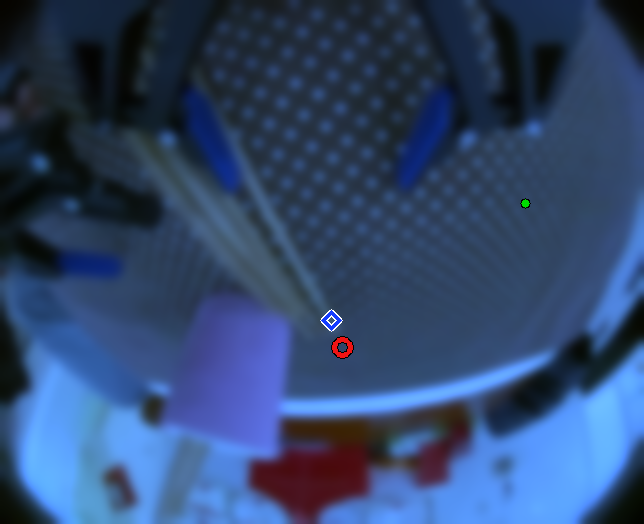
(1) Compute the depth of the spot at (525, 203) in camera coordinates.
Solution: 4.6 inches
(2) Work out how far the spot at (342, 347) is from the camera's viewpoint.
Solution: 8.4 inches
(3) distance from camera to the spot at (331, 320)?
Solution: 7.5 inches
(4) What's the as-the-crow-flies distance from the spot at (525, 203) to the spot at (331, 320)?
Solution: 6.6 inches
